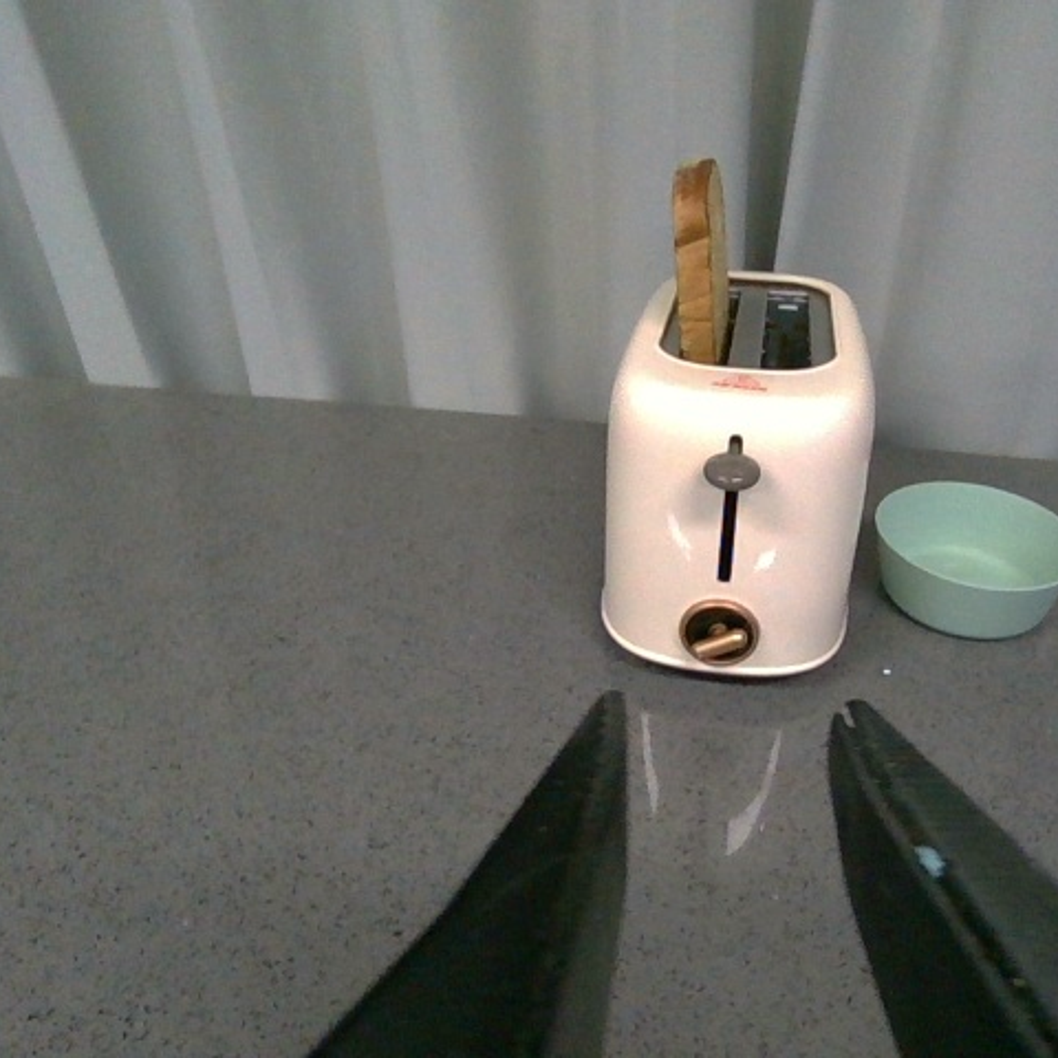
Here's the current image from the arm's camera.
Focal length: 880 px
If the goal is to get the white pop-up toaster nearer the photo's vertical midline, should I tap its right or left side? right
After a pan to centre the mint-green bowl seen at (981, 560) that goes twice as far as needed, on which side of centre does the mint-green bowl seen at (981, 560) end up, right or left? left
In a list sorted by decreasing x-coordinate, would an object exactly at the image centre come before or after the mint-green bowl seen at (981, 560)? after
